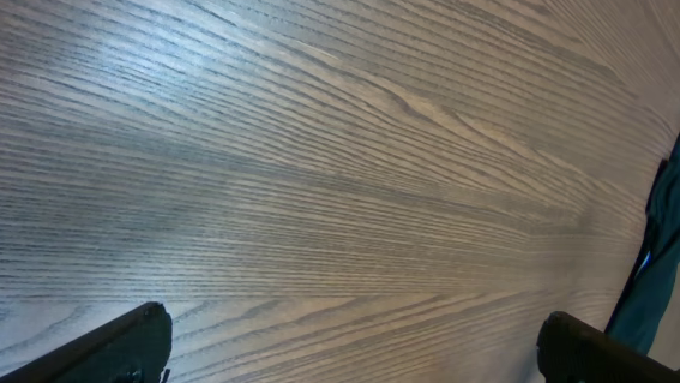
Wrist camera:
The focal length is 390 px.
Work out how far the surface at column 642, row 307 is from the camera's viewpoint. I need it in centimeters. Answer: 68.7
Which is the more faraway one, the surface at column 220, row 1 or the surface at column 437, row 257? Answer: surface at column 437, row 257
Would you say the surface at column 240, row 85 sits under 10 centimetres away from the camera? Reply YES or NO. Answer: NO
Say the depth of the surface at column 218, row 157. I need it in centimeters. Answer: 22.1
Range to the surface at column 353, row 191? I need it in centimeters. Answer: 28.0
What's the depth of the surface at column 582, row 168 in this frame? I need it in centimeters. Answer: 46.8
